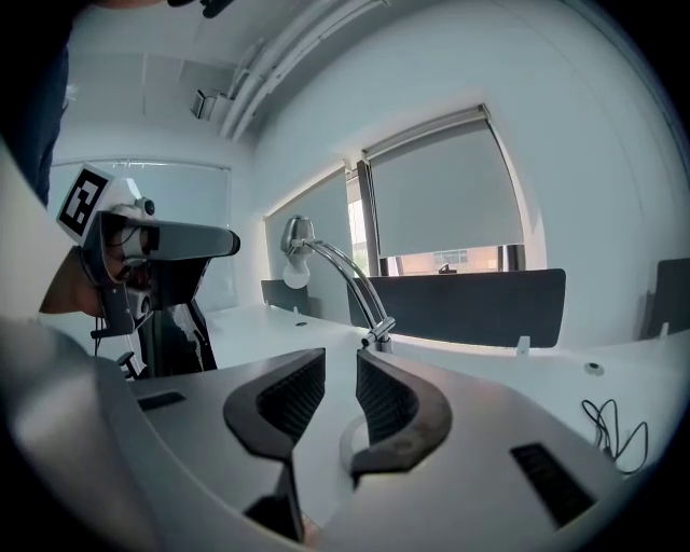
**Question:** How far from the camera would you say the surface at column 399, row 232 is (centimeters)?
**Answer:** 83.4

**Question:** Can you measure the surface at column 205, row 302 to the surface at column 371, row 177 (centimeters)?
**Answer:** 187.7

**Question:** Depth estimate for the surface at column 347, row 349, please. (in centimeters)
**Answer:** 58.9

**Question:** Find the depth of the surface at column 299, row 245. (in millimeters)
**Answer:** 235

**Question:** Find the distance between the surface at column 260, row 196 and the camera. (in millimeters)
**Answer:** 1515

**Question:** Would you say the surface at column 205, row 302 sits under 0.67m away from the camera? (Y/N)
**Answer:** N

